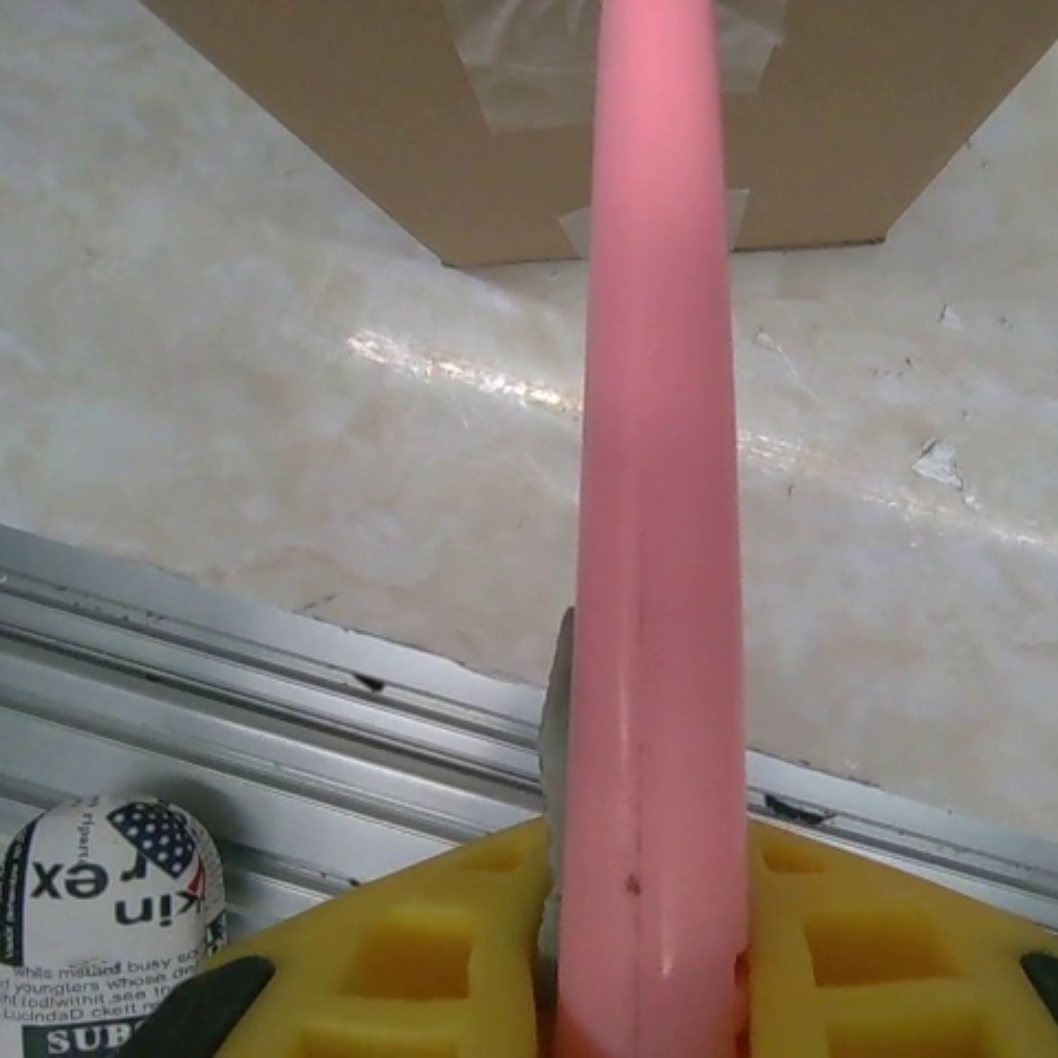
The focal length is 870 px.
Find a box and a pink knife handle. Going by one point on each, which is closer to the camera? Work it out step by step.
Box: at (446, 104), depth ≈ 14.9 cm
Pink knife handle: at (657, 816), depth ≈ 6.3 cm
Compare the depths: 6.3 < 14.9
Answer: pink knife handle
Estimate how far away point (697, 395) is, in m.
0.072
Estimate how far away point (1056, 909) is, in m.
0.269
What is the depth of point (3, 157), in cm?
26.4
